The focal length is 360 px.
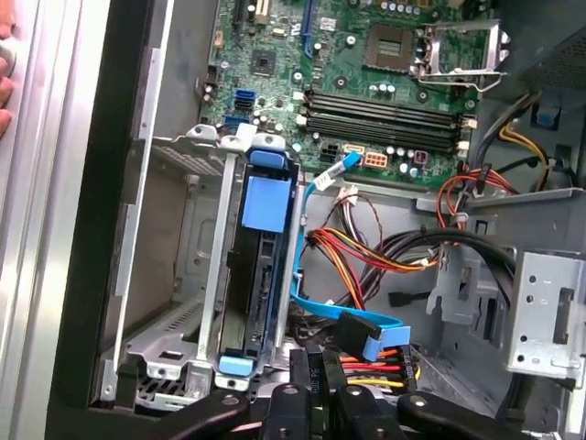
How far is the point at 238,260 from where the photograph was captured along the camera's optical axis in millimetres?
189

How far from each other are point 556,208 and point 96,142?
0.819 ft

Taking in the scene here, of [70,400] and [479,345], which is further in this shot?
[479,345]

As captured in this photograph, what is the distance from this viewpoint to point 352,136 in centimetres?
32.0

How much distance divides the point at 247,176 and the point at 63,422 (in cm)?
14.6

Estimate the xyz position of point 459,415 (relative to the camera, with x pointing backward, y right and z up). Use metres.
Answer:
(-0.098, 0.045, -0.052)

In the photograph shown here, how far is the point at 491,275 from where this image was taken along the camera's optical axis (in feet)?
1.09

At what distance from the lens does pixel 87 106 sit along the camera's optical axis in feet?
1.13

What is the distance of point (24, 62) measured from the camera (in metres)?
0.34

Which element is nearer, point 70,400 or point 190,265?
point 70,400

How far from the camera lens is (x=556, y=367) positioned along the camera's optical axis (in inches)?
7.11

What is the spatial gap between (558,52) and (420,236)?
0.16 m

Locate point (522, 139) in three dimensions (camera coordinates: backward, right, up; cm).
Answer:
(-28.0, 17.9, 6.6)

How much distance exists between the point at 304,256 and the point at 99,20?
11.75 inches

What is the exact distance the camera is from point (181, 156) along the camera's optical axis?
0.24 metres

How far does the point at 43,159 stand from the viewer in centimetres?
34.3

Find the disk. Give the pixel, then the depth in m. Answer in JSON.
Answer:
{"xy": [260, 274], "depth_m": 0.189}

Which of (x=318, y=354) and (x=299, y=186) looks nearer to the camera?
(x=318, y=354)
